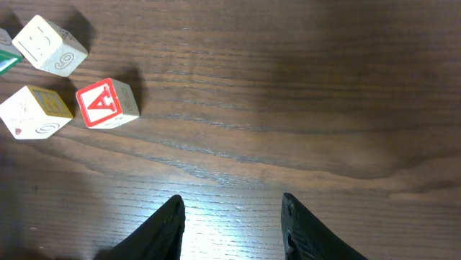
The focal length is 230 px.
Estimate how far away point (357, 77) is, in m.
0.19
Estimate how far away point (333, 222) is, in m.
0.19
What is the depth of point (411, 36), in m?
0.19
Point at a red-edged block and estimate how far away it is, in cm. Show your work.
Location: (104, 98)
Opposite edges: (82, 112), (132, 95)
Span in pixels = √((132 - 82)² + (112 - 95)²) = 53 px
Real span ≈ 3.9 cm
Distance from the camera = focal length · real span / span in pixels = 230 · 3.9 / 53 = 16.9 cm
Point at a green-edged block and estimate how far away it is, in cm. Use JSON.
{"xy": [10, 58], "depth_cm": 20.0}
